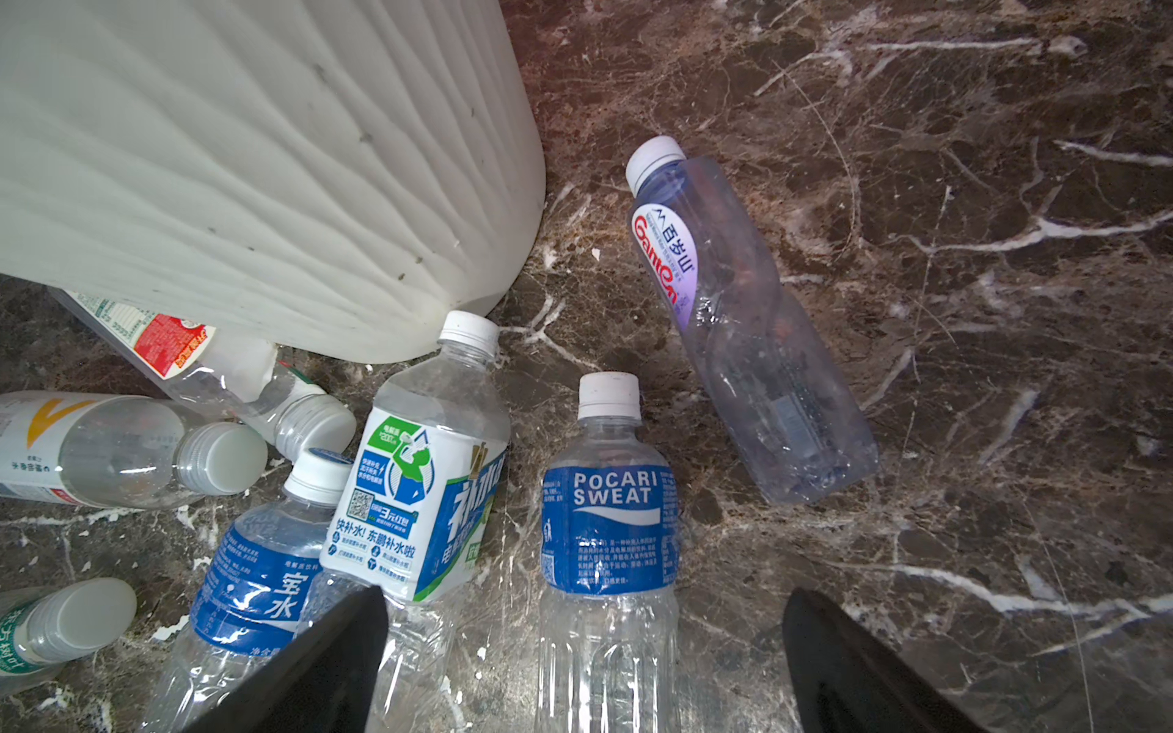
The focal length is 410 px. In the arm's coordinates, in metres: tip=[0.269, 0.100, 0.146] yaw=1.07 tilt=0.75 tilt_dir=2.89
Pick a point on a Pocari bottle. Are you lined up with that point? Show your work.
Pocari bottle: pixel (608, 484)
Where the gripper would land if lowered straight down: (618, 562)
Offset right in the picture ~ -0.004 m
Offset up in the picture ~ 0.028 m
Picture right, in the arm's axes = (cos(yaw), sin(yaw)) = (cos(1.07), sin(1.07)) = (0.480, 0.877)
Picture up, in the arm's axes = (-sin(yaw), cos(yaw)) = (-0.877, 0.480)
Move = offset right * picture right + offset up * picture up = -0.004 * (0.480, 0.877) + 0.028 * (-0.877, 0.480) = (-0.026, 0.010) m
New position = tip + move = (0.269, 0.100) + (-0.026, 0.010) = (0.243, 0.110) m
Length of the move = sqrt((-0.026)**2 + 0.010**2) = 0.028 m
Lined up (within 0.02 m)? 0.028 >= 0.02, so no
